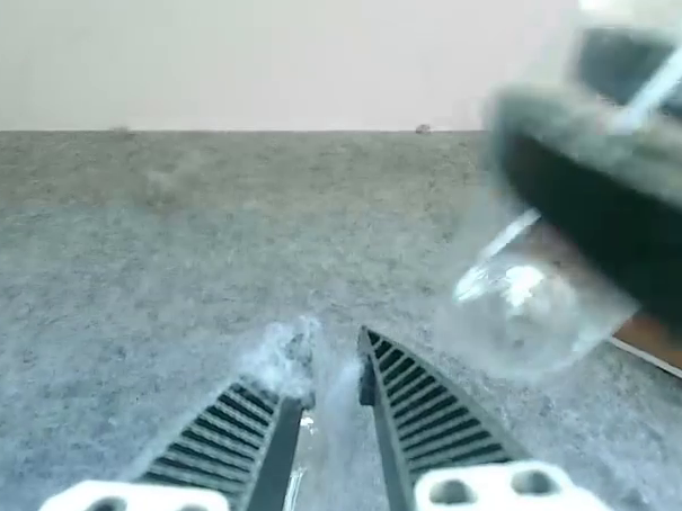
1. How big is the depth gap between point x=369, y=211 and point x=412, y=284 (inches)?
2.2 inches, approximately.
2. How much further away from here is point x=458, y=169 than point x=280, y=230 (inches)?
I'd say 3.6 inches.
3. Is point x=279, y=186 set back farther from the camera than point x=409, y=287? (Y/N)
Y.
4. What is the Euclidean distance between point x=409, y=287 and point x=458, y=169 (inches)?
Approximately 6.4 inches.
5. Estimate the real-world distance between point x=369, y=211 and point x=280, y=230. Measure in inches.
Around 2.7 inches.
